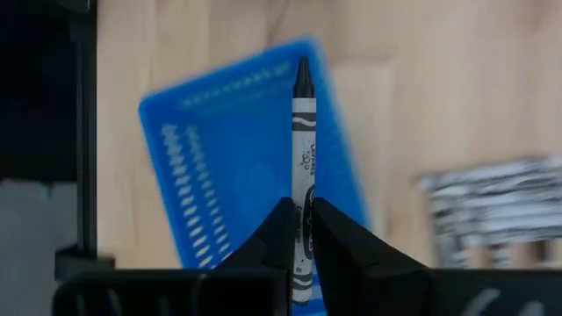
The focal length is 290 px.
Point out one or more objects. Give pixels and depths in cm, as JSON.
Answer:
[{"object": "wooden counter", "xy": [439, 70], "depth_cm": 19.2}]

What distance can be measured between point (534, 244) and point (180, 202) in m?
0.231

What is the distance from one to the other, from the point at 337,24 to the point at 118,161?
207 millimetres

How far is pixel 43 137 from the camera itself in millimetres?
251

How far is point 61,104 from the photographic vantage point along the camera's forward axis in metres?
0.246

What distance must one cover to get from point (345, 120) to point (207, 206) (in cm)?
11.6

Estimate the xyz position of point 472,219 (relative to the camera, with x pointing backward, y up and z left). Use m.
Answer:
(-0.185, -0.040, -0.127)

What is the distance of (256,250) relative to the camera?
2.56 inches

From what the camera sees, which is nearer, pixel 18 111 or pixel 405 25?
pixel 405 25

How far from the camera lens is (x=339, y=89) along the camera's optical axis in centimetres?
20.5

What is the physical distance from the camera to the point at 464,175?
18.8cm

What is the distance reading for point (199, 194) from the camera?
19.8 cm

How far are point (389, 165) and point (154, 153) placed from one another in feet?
0.510

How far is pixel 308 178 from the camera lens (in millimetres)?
99

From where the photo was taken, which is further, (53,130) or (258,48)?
(53,130)

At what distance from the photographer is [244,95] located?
198 mm

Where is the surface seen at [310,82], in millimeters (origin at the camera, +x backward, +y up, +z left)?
(-96, 26, -10)
